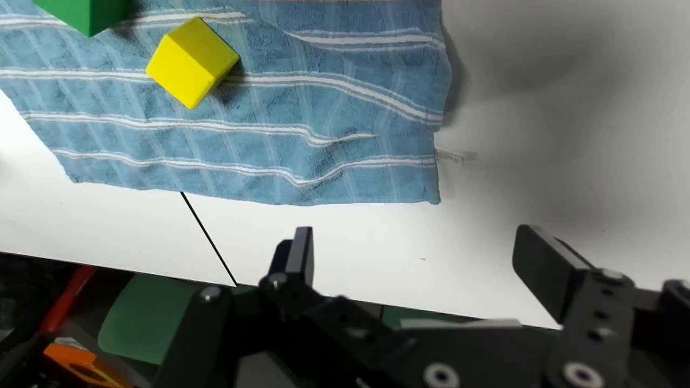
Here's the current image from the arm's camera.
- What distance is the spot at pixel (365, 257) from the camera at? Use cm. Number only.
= 51.8
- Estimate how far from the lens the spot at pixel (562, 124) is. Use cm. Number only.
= 31.9
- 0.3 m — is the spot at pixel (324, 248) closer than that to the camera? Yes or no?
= No.
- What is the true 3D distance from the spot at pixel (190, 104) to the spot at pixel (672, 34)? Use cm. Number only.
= 37.5
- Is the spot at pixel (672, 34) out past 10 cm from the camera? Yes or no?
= Yes.
